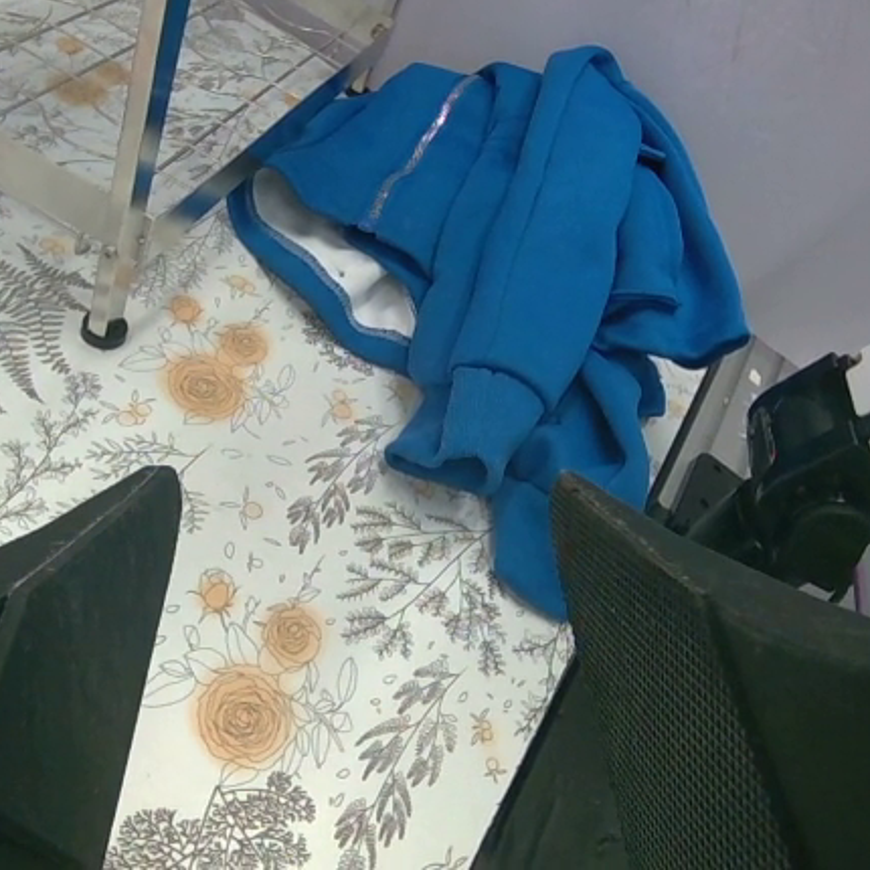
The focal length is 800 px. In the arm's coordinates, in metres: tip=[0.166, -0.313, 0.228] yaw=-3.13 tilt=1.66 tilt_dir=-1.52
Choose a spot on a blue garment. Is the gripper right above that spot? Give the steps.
Blue garment: pixel (533, 203)
Spot straight below the gripper: (137, 817)
Offset right in the image ≈ 0.155 m
Offset up in the image ≈ 0.346 m
Image right, in the arm's axes = (cos(yaw), sin(yaw)) = (cos(-3.13), sin(-3.13)) = (-1.000, -0.012)
Image up, in the arm's axes = (-sin(yaw), cos(yaw)) = (0.012, -1.000)
Move = offset right · image right + offset up · image up = 0.155 · (-1.000, -0.012) + 0.346 · (0.012, -1.000) = (-0.151, -0.348) m
Target = tip + move = (0.166, -0.313) + (-0.151, -0.348) = (0.015, -0.661) m
Distance to move = √((-0.151)² + (-0.348)²) = 0.379 m
Lined up (within 0.02 m)? 0.379 ≥ 0.02, so no
